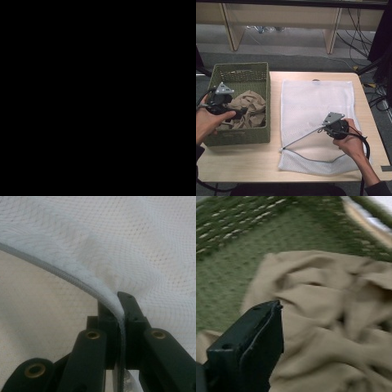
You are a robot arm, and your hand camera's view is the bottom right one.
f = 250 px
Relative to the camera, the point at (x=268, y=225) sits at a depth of 40 cm.
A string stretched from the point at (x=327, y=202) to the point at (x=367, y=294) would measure 14 cm.
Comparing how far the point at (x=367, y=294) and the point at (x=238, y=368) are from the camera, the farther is the point at (x=367, y=294).
